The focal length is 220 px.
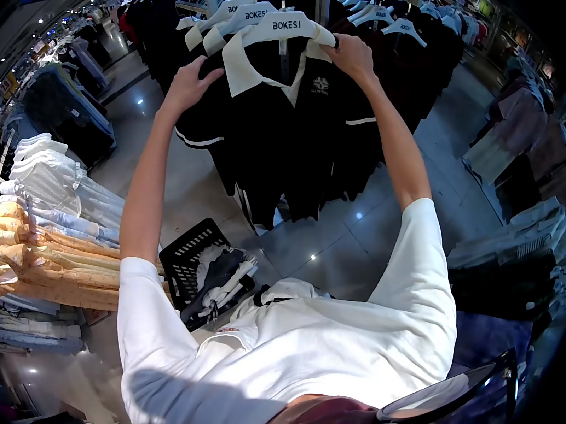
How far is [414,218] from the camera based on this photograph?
0.898 feet

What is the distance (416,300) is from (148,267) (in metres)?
0.342

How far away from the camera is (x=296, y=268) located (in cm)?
149.5

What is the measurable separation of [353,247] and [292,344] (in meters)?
1.352

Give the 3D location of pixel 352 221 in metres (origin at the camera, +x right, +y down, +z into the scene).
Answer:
(0.520, 0.073, 1.560)

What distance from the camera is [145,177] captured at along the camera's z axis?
25.5cm

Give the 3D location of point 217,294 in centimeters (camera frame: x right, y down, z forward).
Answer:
(-22.3, 29.5, 70.1)

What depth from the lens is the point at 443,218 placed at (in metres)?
1.633

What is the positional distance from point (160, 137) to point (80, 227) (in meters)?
0.880

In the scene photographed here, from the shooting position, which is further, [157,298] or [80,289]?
[80,289]

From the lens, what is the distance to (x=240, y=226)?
5.229 feet

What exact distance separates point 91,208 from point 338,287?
1637 mm

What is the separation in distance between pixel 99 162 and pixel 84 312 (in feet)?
5.475

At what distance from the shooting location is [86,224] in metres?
0.721

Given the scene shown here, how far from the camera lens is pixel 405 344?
184mm

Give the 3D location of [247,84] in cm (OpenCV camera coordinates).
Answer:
(-6.1, -24.0, 35.3)

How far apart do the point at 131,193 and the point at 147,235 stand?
66 millimetres

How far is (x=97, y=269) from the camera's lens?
2.254 feet

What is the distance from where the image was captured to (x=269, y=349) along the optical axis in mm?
248
